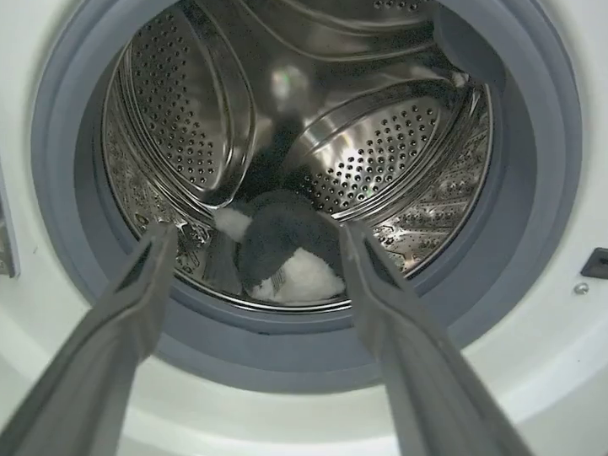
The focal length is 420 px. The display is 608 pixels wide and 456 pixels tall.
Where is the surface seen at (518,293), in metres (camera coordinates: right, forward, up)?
(0.144, 0.296, -0.045)

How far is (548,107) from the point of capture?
0.225 metres

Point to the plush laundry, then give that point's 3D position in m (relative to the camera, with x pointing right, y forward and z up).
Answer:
(284, 255), at (-0.027, 0.494, -0.033)

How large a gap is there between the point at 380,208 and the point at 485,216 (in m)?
0.371

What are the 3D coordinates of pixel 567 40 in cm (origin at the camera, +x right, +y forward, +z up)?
(13.2, 21.3, 9.4)

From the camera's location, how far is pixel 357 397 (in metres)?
0.353

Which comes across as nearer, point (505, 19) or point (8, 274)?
point (505, 19)

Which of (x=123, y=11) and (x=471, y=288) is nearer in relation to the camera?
(x=123, y=11)

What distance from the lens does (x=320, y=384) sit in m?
0.342

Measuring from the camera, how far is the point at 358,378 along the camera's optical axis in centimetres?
33.8

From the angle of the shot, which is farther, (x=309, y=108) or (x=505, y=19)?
(x=309, y=108)

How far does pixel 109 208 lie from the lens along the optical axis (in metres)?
0.323

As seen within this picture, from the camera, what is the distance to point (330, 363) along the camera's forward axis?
34.1 cm

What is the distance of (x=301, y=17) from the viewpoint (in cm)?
53.8

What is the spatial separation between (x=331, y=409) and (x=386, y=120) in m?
0.426

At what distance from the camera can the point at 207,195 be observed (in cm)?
66.1

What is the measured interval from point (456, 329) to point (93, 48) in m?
0.297

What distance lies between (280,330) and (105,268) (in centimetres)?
17.5
